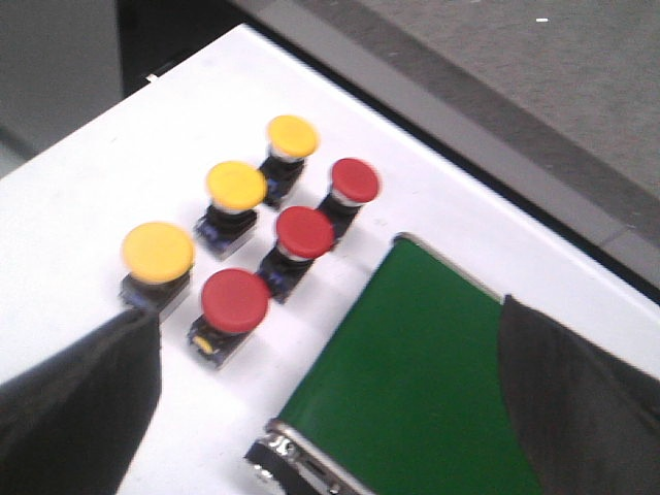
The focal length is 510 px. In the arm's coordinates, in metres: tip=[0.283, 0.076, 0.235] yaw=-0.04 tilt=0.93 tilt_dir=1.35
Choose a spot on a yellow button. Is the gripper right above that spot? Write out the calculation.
Yellow button: pixel (157, 250)
Spot straight below the gripper: (224, 473)
Error right in the picture: about -0.057 m
Error up in the picture: about 0.103 m
Picture right, in the arm's axes = (cos(yaw), sin(yaw)) = (cos(-0.04), sin(-0.04)) = (0.999, -0.040)
Picture up, in the arm's axes = (-sin(yaw), cos(yaw)) = (0.040, 0.999)
Move = error right * picture right + error up * picture up = -0.057 * (0.999, -0.040) + 0.103 * (0.040, 0.999) = (-0.053, 0.105) m
New position = tip + move = (0.283, 0.076) + (-0.053, 0.105) = (0.230, 0.181) m
Distance to move = sqrt((-0.053)^2 + 0.105^2) = 0.118 m
Lined up (within 0.02 m)? 0.118 >= 0.02, so no
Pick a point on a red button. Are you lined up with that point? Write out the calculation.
Red button: pixel (234, 294)
Spot straight below the gripper: (224, 473)
Error right in the picture: about -0.012 m
Error up in the picture: about 0.083 m
Picture right, in the arm's axes = (cos(yaw), sin(yaw)) = (cos(-0.04), sin(-0.04)) = (0.999, -0.040)
Picture up, in the arm's axes = (-sin(yaw), cos(yaw)) = (0.040, 0.999)
Move = error right * picture right + error up * picture up = -0.012 * (0.999, -0.040) + 0.083 * (0.040, 0.999) = (-0.009, 0.083) m
New position = tip + move = (0.283, 0.076) + (-0.009, 0.083) = (0.274, 0.159) m
Distance to move = sqrt((-0.009)^2 + 0.083^2) = 0.083 m
Lined up (within 0.02 m)? 0.083 >= 0.02, so no
